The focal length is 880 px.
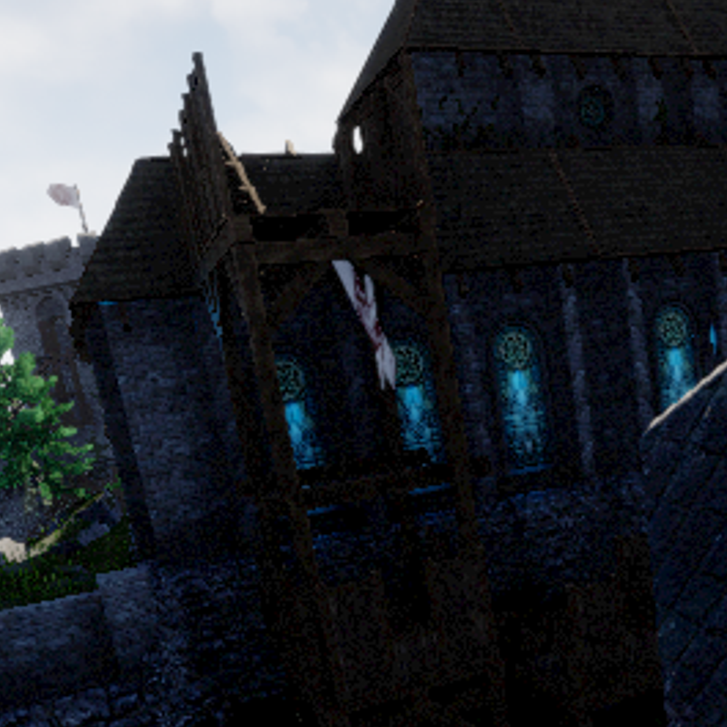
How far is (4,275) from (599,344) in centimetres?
6020

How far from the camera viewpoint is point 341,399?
72.7 ft

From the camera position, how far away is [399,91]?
15897 mm

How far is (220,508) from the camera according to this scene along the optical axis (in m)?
21.3

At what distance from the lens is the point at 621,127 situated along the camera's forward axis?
2784 cm

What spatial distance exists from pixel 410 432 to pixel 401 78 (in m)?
9.39

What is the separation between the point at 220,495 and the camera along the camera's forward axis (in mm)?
21346

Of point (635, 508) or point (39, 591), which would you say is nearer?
point (39, 591)

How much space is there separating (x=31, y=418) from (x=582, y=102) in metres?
23.7

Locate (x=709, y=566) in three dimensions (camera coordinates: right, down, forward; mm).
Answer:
(785, 453, 1855)

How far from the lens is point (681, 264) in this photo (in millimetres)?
24026

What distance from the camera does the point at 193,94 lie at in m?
15.5

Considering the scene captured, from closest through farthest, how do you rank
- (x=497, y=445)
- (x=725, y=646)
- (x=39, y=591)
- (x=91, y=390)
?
(x=725, y=646) < (x=39, y=591) < (x=497, y=445) < (x=91, y=390)

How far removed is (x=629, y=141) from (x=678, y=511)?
1100 inches

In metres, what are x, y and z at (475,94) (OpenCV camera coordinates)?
(3.44, -7.33, 26.69)

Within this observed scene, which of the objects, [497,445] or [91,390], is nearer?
[497,445]

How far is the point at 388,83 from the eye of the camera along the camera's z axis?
16224 millimetres

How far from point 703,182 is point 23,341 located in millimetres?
61155

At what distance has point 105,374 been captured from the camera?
74.4 ft

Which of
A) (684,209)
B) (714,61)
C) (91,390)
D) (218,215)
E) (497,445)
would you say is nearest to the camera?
(218,215)

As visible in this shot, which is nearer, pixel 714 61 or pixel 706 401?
pixel 706 401

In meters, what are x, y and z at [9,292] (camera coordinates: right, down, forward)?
(-25.12, -4.22, 75.36)

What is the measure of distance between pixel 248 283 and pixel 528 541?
11.3 meters
